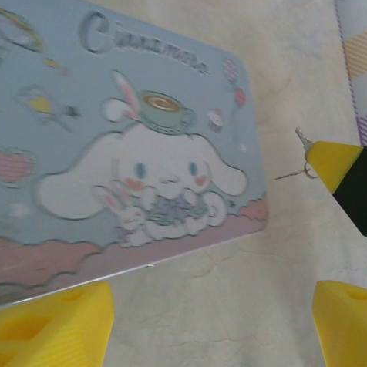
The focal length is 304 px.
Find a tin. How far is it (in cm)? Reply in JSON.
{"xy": [61, 98], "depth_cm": 12.8}
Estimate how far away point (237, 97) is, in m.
0.213
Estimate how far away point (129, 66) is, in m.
0.154
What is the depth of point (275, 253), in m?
0.343
